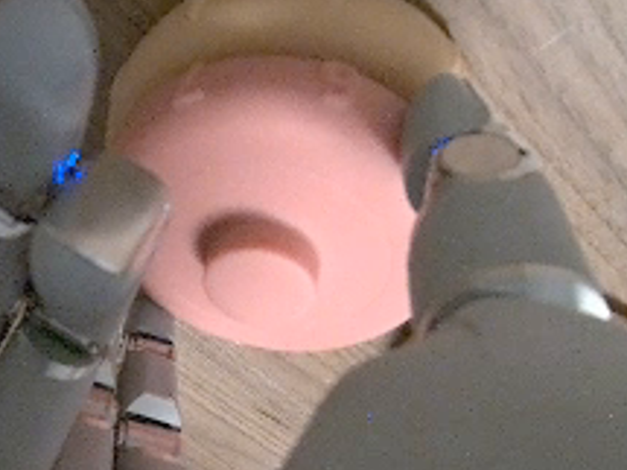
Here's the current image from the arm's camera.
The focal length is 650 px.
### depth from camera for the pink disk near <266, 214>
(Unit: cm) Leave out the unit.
13.9

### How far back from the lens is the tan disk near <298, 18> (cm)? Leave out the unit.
13.9

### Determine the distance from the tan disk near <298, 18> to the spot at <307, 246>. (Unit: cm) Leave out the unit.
4.1

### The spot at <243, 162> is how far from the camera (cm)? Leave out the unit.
13.3

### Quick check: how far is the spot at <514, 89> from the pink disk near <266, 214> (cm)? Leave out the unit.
6.4

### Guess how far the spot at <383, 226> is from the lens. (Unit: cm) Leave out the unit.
14.0

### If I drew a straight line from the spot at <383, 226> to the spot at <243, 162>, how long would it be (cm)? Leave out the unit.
3.0

